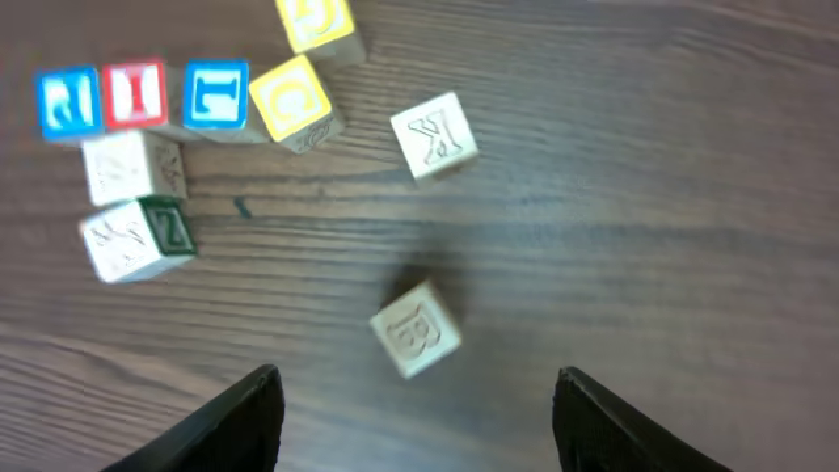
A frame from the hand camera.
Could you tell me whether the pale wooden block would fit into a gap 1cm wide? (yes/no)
no
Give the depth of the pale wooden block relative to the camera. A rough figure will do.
Approximately 18cm.
